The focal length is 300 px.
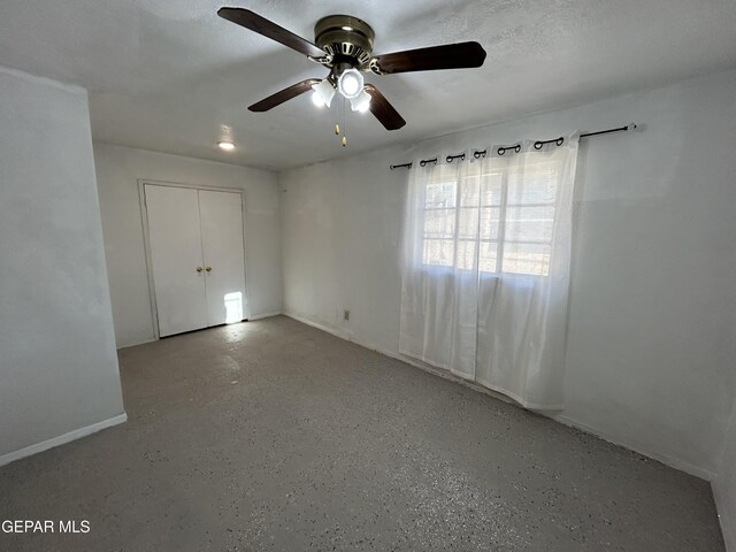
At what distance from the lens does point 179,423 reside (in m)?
2.11

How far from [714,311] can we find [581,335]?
0.64m

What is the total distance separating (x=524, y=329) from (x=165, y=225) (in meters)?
3.98

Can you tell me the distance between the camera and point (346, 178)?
11.6 feet

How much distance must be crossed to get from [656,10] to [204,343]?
432 centimetres

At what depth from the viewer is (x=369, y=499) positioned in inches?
61.0

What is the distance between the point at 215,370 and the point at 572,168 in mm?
3401

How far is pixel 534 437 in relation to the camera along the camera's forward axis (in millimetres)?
2047

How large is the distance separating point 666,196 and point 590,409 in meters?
1.45

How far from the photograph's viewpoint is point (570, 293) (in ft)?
6.82

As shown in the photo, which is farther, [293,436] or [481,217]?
[481,217]

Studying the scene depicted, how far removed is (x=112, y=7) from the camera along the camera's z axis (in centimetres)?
113

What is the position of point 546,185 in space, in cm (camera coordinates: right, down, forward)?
(125, -63, 209)

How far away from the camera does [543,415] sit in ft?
7.45

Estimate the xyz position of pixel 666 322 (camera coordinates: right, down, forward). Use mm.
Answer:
(1774, 277, 1770)

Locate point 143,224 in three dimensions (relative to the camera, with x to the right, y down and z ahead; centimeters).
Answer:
(-258, -59, 342)

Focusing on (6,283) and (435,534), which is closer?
(435,534)

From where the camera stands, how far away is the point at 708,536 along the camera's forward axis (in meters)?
1.40

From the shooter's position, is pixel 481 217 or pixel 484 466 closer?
pixel 484 466

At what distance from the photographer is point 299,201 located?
4215 millimetres

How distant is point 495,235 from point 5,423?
3.38 metres
